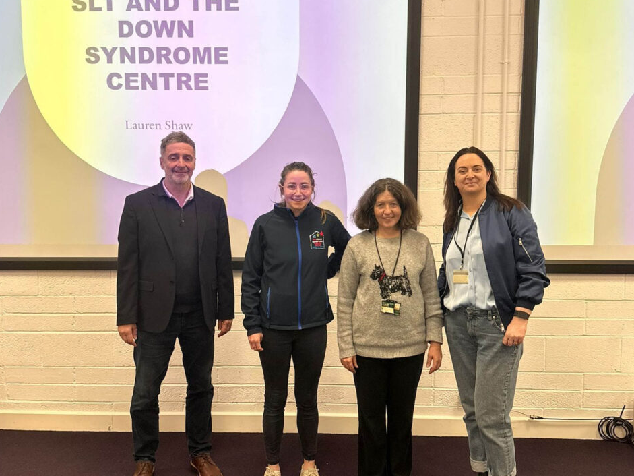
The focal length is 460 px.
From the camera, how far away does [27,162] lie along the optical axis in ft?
8.23

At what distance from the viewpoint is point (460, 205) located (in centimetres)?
193

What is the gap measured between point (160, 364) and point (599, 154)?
2427mm

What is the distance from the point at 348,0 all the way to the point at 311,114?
2.04ft

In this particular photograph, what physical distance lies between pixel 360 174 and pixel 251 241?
33.2 inches

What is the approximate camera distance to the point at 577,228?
249 cm

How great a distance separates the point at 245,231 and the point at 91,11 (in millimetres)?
1418

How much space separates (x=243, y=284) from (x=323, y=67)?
1.27 metres

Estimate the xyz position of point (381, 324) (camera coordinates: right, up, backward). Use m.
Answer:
(0.25, -0.34, -1.82)

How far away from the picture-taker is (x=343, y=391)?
2.63m

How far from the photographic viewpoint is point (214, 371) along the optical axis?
263 cm

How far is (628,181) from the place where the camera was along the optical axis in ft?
8.05

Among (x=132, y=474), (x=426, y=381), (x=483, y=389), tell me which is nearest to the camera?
(x=483, y=389)

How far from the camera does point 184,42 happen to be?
2465 mm

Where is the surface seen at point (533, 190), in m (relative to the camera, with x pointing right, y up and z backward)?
(1.15, 0.25, -2.48)

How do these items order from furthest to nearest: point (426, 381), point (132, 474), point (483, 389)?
point (426, 381)
point (132, 474)
point (483, 389)

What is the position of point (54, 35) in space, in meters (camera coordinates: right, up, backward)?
(-1.40, 1.08, -2.47)

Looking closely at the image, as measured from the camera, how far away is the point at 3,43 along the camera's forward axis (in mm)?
2483

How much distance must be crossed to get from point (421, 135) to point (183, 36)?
4.52 feet

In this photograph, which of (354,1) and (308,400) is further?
(354,1)

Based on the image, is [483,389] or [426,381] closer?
[483,389]

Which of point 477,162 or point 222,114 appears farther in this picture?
point 222,114

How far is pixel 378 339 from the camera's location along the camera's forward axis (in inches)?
71.9
